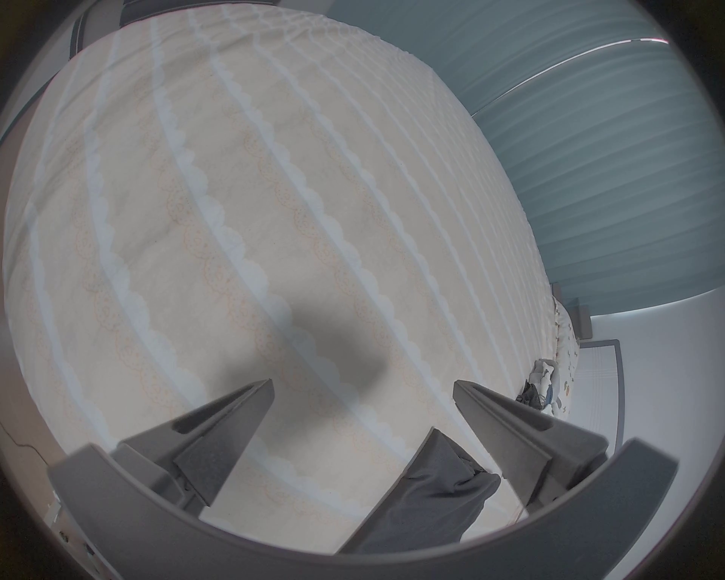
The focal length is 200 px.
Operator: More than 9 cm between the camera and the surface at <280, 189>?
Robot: Yes
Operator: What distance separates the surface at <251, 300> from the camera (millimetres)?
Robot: 120 mm
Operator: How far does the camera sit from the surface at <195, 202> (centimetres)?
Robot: 10.4 cm
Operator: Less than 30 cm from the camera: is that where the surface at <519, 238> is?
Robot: No
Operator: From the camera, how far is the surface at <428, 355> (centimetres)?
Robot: 20.2 cm
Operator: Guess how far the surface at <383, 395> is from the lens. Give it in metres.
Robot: 0.163 m
